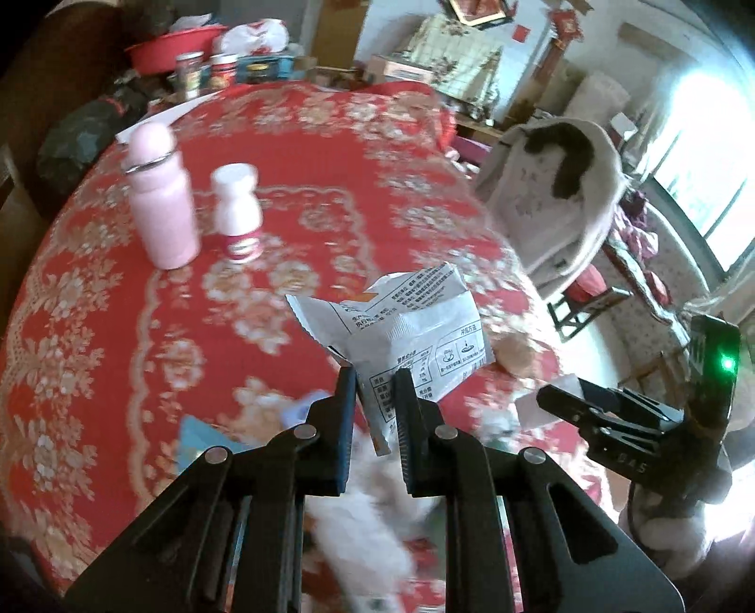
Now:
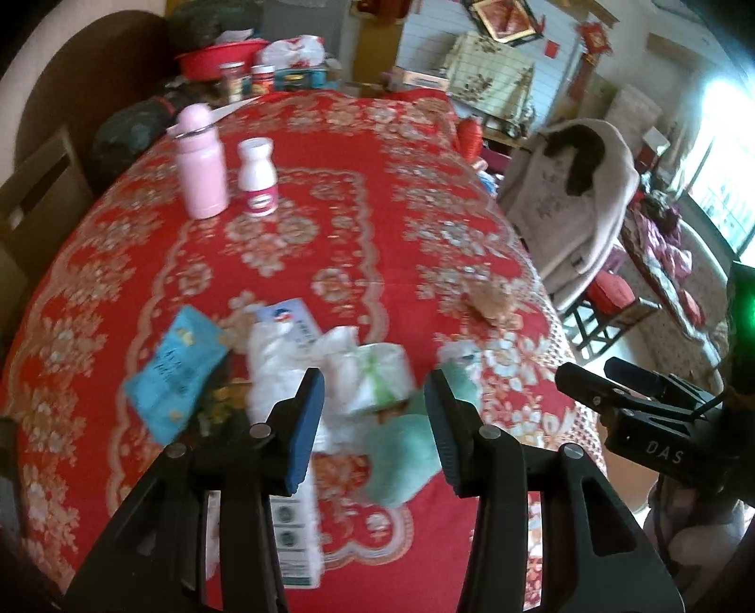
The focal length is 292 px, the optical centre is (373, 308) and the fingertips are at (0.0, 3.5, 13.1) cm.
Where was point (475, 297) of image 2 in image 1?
[498, 349]
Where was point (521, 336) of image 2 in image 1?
[538, 382]
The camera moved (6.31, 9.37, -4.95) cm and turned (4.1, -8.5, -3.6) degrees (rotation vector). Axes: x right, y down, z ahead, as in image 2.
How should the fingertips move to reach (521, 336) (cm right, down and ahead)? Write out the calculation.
In image 1: (538, 382)
Lens distortion: too large to triangulate
Estimated depth ≈ 32.6 cm
Right of the camera ≈ 18.2 cm
Down from the camera ≈ 3.5 cm
Offset = (right, down, depth) - fingertips = (18.2, 3.5, 32.6) - (0.0, 3.5, 13.1) = (18.2, 0.0, 19.5) cm
Between the fingers? no
